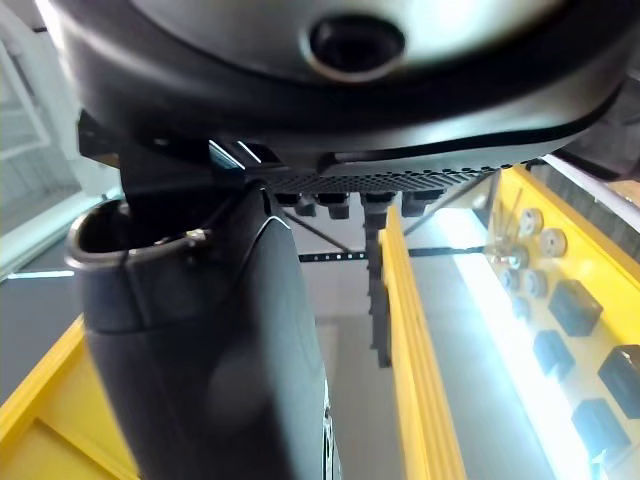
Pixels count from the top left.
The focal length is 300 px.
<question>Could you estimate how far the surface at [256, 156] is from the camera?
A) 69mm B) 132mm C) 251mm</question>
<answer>A) 69mm</answer>
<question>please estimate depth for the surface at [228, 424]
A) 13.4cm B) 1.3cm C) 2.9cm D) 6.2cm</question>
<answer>D) 6.2cm</answer>
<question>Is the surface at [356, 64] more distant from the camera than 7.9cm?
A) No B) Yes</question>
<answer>A) No</answer>
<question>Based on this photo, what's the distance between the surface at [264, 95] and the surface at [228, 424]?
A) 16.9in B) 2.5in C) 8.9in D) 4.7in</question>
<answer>B) 2.5in</answer>
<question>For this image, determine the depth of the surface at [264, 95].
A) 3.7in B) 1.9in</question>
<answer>B) 1.9in</answer>
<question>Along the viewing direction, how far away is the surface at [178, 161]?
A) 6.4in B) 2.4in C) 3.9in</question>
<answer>B) 2.4in</answer>
